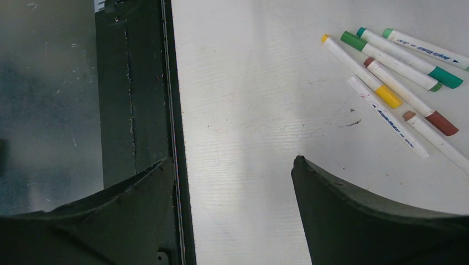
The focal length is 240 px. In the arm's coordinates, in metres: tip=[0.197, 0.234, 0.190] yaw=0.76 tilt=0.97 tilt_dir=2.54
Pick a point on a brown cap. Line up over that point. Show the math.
Brown cap: at (437, 120)
Spot straight below the gripper: (272, 154)
Gap right in the image ≈ 0.184 m
Gap up in the image ≈ 0.039 m
Image right, in the arm's axes = (cos(yaw), sin(yaw)) = (cos(0.76), sin(0.76)) = (0.725, 0.689)
Image up, in the arm's axes = (-sin(yaw), cos(yaw)) = (-0.689, 0.725)
Move = gap right · image right + gap up · image up = 0.184 · (0.725, 0.689) + 0.039 · (-0.689, 0.725) = (0.107, 0.155) m
Goal = tip + move = (0.197, 0.234) + (0.107, 0.155) = (0.304, 0.389) m
Distance to move = √(0.107² + 0.155²) = 0.188 m
Lined up before the move (within 0.02 m)? 0.188 ≥ 0.02, so no
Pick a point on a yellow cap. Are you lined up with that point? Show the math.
Yellow cap: at (383, 91)
Spot straight below the gripper: (272, 154)
Gap right in the image ≈ 0.132 m
Gap up in the image ≈ 0.075 m
Image right, in the arm's axes = (cos(yaw), sin(yaw)) = (cos(0.76), sin(0.76)) = (0.725, 0.689)
Image up, in the arm's axes = (-sin(yaw), cos(yaw)) = (-0.689, 0.725)
Move = gap right · image right + gap up · image up = 0.132 · (0.725, 0.689) + 0.075 · (-0.689, 0.725) = (0.044, 0.145) m
Goal = tip + move = (0.197, 0.234) + (0.044, 0.145) = (0.241, 0.379) m
Distance to move = √(0.044² + 0.145²) = 0.152 m
Lined up (within 0.02 m)? 0.152 ≥ 0.02, so no
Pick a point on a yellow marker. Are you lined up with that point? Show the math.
Yellow marker: at (357, 68)
Spot straight below the gripper: (272, 154)
Gap right in the image ≈ 0.106 m
Gap up in the image ≈ 0.105 m
Image right, in the arm's axes = (cos(yaw), sin(yaw)) = (cos(0.76), sin(0.76)) = (0.725, 0.689)
Image up, in the arm's axes = (-sin(yaw), cos(yaw)) = (-0.689, 0.725)
Move = gap right · image right + gap up · image up = 0.106 · (0.725, 0.689) + 0.105 · (-0.689, 0.725) = (0.005, 0.149) m
Goal = tip + move = (0.197, 0.234) + (0.005, 0.149) = (0.202, 0.383) m
Distance to move = √(0.005² + 0.149²) = 0.149 m
Lined up (within 0.02 m)? 0.149 ≥ 0.02, so no
